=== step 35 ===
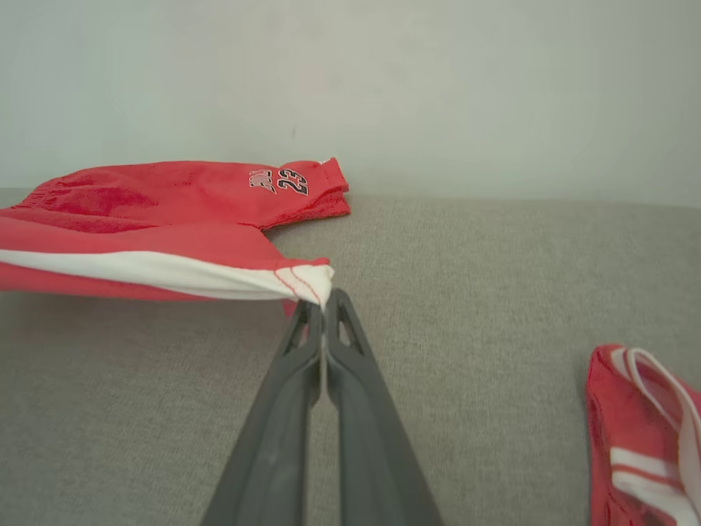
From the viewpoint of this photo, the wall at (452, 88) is 41.3 cm away.
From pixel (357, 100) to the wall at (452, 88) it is 10.7 cm.
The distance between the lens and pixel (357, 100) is 43.9 cm.
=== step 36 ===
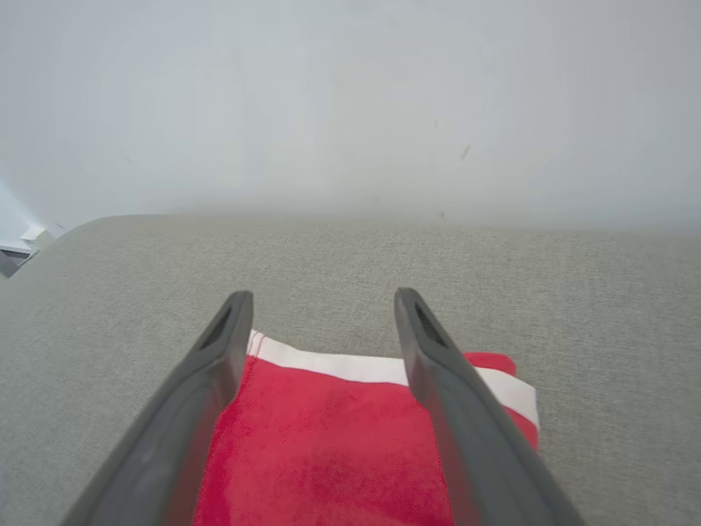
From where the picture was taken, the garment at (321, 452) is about 15.1 cm away.
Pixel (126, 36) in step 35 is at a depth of 42.8 cm.
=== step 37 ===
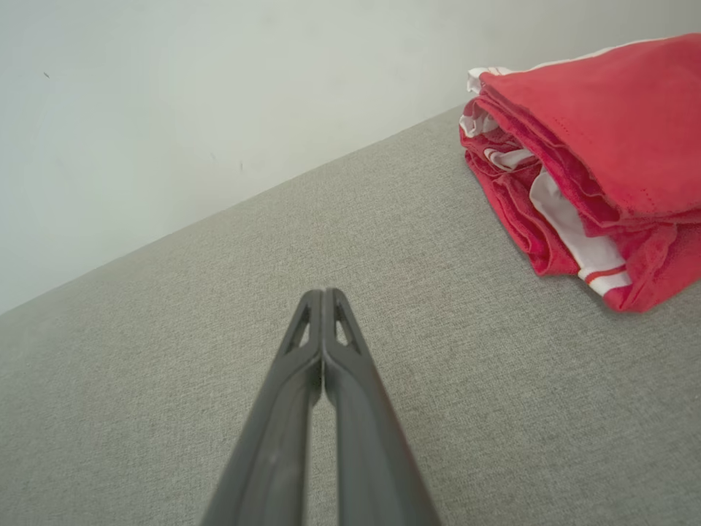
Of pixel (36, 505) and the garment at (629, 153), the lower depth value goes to the garment at (629, 153).
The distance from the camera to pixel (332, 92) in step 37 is 57.3 cm.
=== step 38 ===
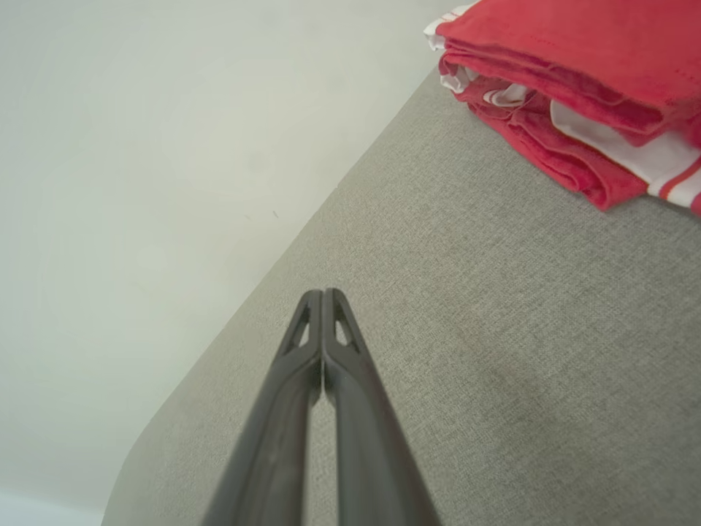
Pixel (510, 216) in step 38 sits 22.2 cm from the camera.
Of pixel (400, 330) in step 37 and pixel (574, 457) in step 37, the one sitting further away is pixel (400, 330) in step 37.
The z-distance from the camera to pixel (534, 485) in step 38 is 13.9 cm.
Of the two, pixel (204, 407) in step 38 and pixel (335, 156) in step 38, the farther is pixel (335, 156) in step 38.
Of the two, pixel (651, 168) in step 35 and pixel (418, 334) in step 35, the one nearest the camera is pixel (418, 334) in step 35.
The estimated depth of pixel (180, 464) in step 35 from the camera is 17.8 cm.
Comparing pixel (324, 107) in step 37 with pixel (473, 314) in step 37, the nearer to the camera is pixel (473, 314) in step 37.
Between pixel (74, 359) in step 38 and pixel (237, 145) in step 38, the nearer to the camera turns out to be pixel (237, 145) in step 38.
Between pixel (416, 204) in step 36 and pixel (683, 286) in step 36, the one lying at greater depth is pixel (416, 204) in step 36.
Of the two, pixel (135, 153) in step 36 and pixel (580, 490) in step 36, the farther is pixel (135, 153) in step 36.
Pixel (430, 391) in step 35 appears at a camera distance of 19.8 cm.
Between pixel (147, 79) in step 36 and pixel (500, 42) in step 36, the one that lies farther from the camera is pixel (147, 79) in step 36.
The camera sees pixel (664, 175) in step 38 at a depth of 14.7 cm.
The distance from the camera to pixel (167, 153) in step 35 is 53.1 cm.
